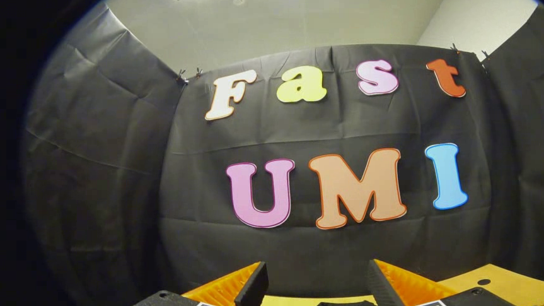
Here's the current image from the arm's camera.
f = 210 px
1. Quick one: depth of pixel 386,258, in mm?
520 mm.
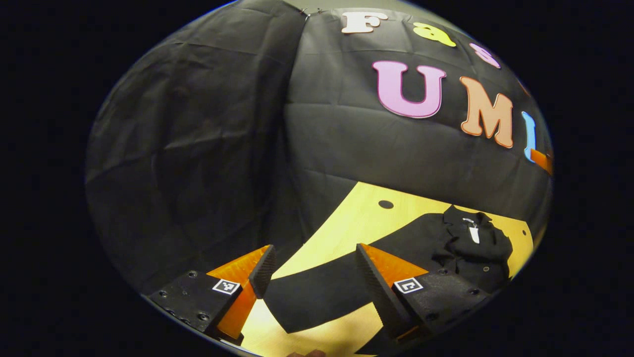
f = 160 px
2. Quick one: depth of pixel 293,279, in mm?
209 mm.
